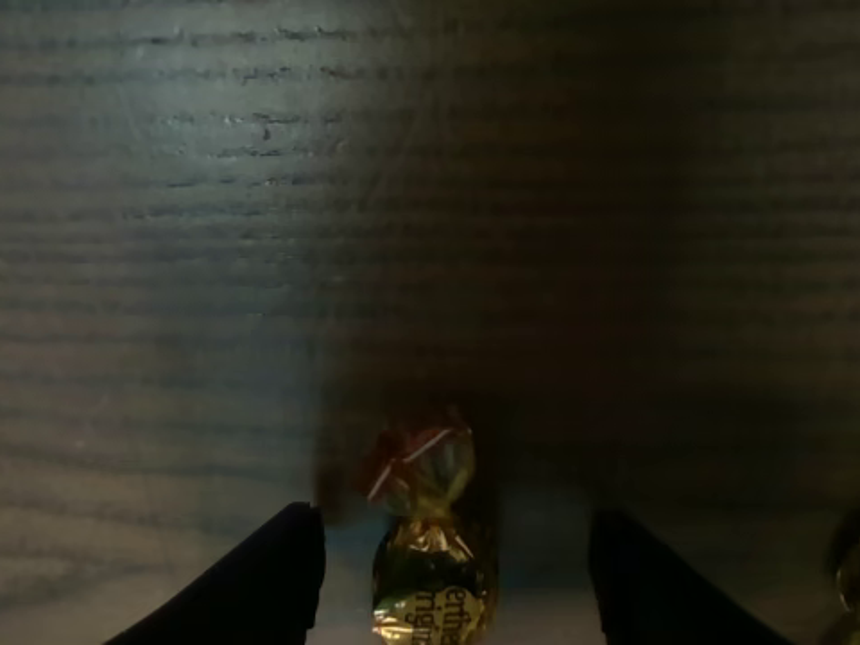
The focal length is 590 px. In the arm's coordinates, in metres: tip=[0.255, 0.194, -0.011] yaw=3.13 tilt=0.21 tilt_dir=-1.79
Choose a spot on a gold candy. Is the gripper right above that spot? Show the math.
Gold candy: pixel (429, 527)
Spot straight below the gripper: (470, 502)
Offset right in the picture ~ -0.006 m
Offset up in the picture ~ 0.003 m
Picture right, in the arm's axes = (cos(yaw), sin(yaw)) = (cos(3.13), sin(3.13)) = (-1.000, 0.012)
Picture up, in the arm's axes = (-sin(yaw), cos(yaw)) = (-0.012, -1.000)
Move = offset right * picture right + offset up * picture up = -0.006 * (-1.000, 0.012) + 0.003 * (-0.012, -1.000) = (0.006, -0.003) m
Target = tip + move = (0.255, 0.194) + (0.006, -0.003) = (0.261, 0.191) m
Distance to move = sqrt(0.006**2 + (-0.003)**2) = 0.007 m
Lined up (within 0.02 m)? 0.007 < 0.02, so yes
